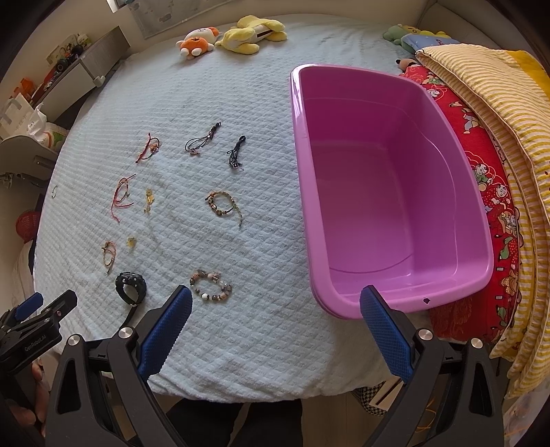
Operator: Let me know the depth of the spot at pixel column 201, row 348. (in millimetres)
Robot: 327 mm.
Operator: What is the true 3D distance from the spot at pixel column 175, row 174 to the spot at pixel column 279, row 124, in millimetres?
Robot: 260 mm.
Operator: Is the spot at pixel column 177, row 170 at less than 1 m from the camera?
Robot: Yep.
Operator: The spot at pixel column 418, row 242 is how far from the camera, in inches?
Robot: 13.3 in.
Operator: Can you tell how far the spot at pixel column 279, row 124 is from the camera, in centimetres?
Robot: 43.9 cm.
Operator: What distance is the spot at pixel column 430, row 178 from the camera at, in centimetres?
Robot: 28.7 cm.
